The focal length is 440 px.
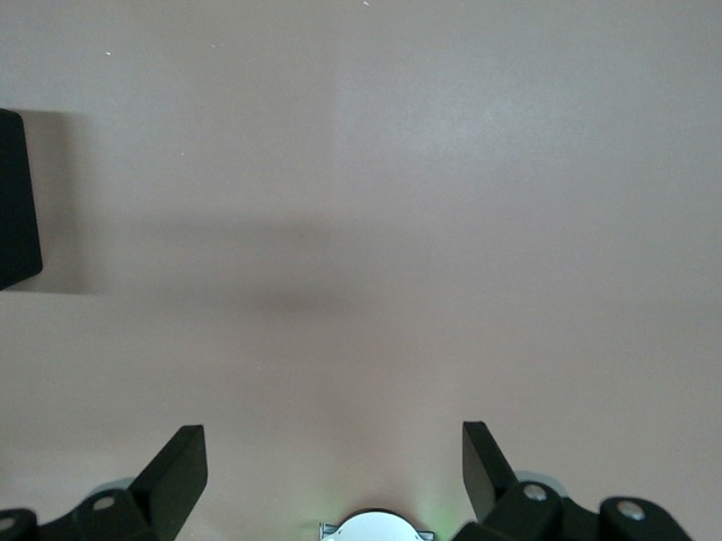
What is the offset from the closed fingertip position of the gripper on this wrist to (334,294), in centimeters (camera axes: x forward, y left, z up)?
(46.5, 3.1, 2.7)

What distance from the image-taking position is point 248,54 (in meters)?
0.55

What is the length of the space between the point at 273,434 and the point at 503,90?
1.970 ft

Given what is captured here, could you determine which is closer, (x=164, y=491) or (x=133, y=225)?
(x=164, y=491)

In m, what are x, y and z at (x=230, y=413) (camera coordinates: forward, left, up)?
(0.684, 0.209, -0.222)

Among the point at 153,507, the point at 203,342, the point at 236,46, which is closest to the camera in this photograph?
the point at 153,507

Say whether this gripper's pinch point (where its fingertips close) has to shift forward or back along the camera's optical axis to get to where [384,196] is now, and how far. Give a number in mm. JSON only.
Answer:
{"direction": "forward", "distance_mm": 428}

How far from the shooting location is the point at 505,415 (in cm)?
66.4

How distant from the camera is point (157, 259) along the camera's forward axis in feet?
2.06

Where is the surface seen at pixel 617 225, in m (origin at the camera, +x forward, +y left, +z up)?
(0.587, -0.344, 0.063)

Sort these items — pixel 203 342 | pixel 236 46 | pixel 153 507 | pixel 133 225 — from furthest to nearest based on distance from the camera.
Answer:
pixel 203 342
pixel 133 225
pixel 236 46
pixel 153 507

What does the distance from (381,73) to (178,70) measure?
0.26m

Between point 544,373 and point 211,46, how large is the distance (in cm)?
64.4

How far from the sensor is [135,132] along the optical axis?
583mm

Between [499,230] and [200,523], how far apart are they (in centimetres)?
68.8

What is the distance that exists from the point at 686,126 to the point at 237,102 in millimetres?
580

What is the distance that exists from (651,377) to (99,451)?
874mm

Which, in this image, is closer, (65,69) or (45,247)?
(65,69)

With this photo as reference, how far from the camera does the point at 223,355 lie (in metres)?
0.66

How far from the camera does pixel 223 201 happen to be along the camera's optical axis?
1.974ft

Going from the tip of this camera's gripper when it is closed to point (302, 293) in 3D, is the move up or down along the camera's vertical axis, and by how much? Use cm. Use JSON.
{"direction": "up", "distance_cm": 2.9}

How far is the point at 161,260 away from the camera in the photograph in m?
0.63

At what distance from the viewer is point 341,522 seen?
726 mm

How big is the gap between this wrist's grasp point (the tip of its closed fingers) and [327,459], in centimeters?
58.6

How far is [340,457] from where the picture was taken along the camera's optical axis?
69.5cm

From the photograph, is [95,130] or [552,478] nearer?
[95,130]

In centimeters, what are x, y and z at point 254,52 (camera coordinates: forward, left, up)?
(55.3, 14.0, 28.1)
